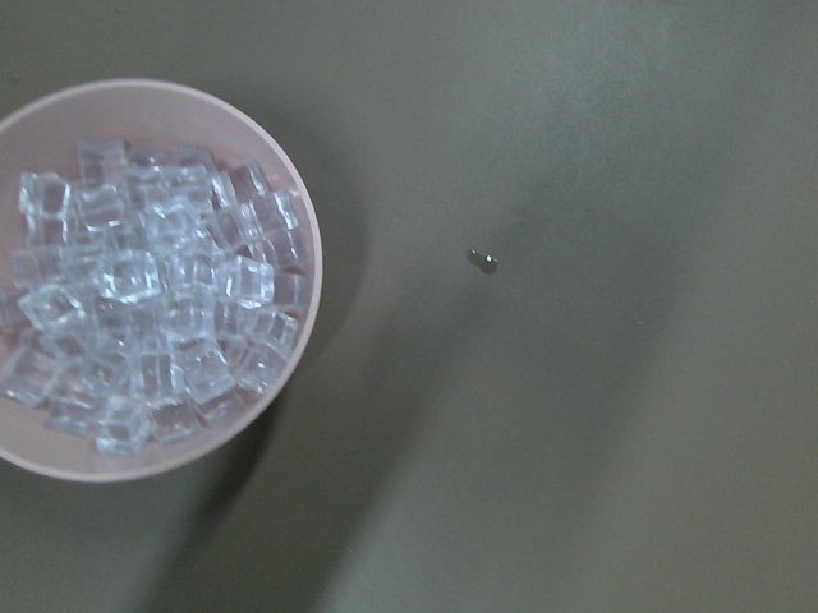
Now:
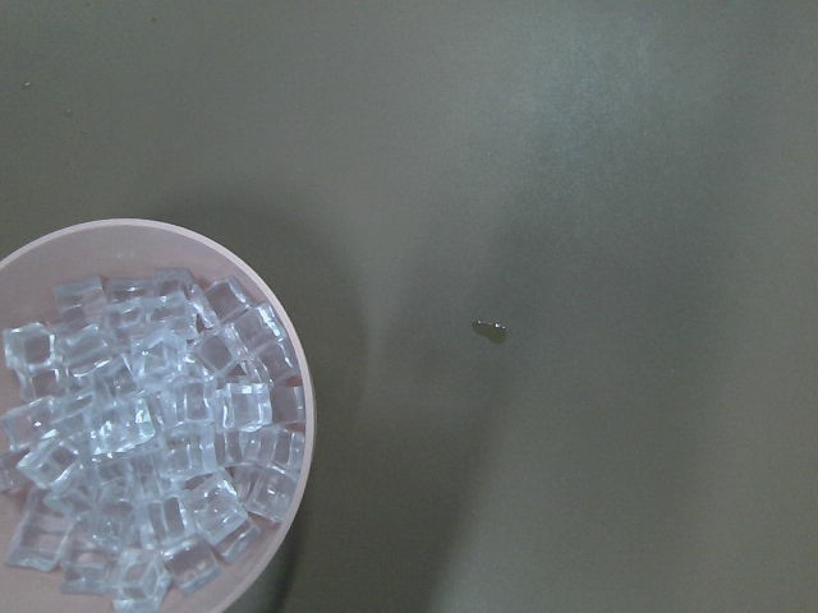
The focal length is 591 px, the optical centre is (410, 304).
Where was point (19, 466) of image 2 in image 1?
[20, 303]
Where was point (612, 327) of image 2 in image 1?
[593, 275]
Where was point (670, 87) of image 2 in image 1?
[681, 68]
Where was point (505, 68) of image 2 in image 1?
[535, 22]
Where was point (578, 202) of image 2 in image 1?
[581, 157]
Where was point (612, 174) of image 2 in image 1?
[617, 137]
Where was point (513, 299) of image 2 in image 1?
[507, 236]
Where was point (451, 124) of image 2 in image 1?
[477, 65]
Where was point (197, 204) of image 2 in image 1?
[222, 98]
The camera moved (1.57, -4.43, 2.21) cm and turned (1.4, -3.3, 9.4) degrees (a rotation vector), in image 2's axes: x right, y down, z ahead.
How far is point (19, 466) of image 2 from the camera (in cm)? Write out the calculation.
Match in image 1: (20, 303)
Lens distortion: small
Corrected for the turn = (20, 303) rotated by (-1.4, 3.3, -9.4) degrees = (72, 376)
Shift in y = 376 - 466 = -90 px
Pixels from centre = 376 - 304 = 72 px
Depth = (focal length * move down - pixels from centre * move ahead) / shift = (591 * (-4.43) - 72 * 2.21) / (-90) = (-2618.13 - 159.12) / (-90) = -2777.25 / (-90) = 30.9 cm
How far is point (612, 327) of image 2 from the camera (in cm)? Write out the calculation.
Match in image 1: (593, 275)
Lens distortion: small
Corrected for the turn = (593, 275) rotated by (-1.4, 3.3, -9.4) degrees = (624, 256)
Shift in y = 256 - 327 = -71 px
Pixels from centre = 256 - 304 = -48 px
Depth = (focal length * move down - pixels from centre * move ahead) / shift = (591 * (-4.43) - (-48) * 2.21) / (-71) = (-2618.13 - (-106.08)) / (-71) = -2512.05 / (-71) = 35.4 cm
